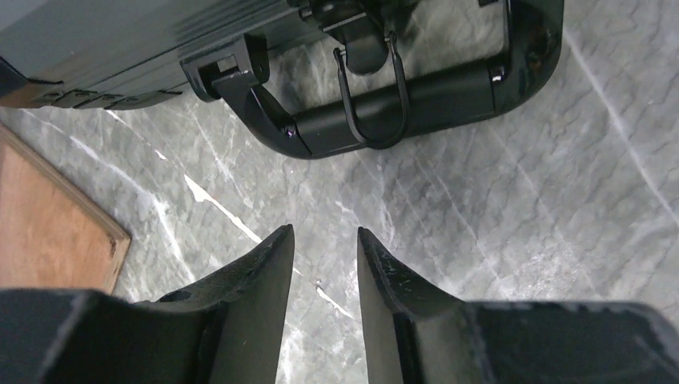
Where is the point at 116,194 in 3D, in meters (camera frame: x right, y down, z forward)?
(-0.167, 0.000, 0.257)

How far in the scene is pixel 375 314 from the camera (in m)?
0.086

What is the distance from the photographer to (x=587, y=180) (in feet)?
0.494

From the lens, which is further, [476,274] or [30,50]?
[476,274]

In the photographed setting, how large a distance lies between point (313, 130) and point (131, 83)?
9.1 cm

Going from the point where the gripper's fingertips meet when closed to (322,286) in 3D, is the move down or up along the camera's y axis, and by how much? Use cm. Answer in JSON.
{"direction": "down", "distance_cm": 3.8}

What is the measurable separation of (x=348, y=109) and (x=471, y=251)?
0.094 metres

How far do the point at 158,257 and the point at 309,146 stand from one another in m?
0.160

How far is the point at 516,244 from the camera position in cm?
16.6

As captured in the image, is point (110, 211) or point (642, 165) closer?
point (642, 165)

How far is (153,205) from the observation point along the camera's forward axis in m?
0.246

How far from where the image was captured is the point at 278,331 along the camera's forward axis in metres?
0.121

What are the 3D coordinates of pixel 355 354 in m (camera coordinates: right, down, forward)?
(0.010, 0.099, 0.212)

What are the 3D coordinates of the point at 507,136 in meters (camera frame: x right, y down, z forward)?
(0.078, -0.027, 0.158)

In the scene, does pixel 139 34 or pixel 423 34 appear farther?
pixel 423 34

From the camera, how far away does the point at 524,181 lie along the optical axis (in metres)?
0.159

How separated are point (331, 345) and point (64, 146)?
253 millimetres

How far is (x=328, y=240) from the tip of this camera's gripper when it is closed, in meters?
0.054

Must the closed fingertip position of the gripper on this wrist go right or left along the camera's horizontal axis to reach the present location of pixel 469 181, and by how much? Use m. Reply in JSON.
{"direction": "right", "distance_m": 0.070}

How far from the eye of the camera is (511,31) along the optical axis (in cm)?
12.3

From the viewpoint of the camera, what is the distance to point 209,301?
0.233ft

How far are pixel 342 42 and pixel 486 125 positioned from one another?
3.01 inches

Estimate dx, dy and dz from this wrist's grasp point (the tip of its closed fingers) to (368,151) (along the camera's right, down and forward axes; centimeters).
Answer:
(2.2, -4.0, 3.3)

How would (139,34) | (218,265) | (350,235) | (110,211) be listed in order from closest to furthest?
1. (139,34)
2. (350,235)
3. (218,265)
4. (110,211)

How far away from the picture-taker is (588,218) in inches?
6.03

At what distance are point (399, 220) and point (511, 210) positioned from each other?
54 mm

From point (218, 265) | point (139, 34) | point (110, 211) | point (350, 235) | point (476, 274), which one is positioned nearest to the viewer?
point (139, 34)
